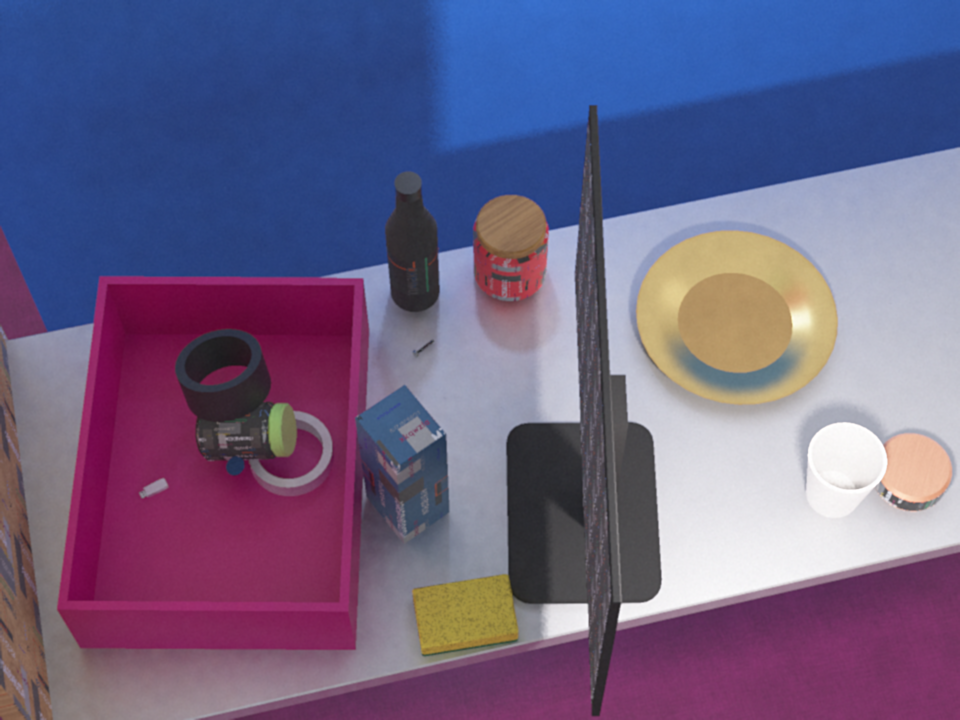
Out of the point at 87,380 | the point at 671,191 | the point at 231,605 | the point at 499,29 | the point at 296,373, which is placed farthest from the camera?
the point at 671,191

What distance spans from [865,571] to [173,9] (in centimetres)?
104.3

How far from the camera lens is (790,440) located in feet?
6.65

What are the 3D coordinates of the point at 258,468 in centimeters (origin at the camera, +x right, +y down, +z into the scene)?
(-25.0, 12.3, 198.3)

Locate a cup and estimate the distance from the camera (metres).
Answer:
(843, 468), 1.995 metres

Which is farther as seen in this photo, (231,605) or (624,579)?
(624,579)

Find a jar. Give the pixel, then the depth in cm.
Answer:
[249, 434], 193.4 cm

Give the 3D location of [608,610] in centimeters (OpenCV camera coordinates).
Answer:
(11.3, 22.0, 154.0)

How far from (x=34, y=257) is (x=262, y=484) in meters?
0.68

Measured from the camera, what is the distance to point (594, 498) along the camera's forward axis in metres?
1.71

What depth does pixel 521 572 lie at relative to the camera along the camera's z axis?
194.0 centimetres

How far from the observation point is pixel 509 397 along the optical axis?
205.6 centimetres

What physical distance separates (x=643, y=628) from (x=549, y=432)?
832 millimetres

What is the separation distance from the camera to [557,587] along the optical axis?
1.93 metres

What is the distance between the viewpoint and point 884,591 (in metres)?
2.79

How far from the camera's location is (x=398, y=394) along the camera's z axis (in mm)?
1830

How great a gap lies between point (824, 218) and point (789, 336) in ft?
0.59

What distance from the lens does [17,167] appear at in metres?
2.29

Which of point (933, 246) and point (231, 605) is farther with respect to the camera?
point (933, 246)
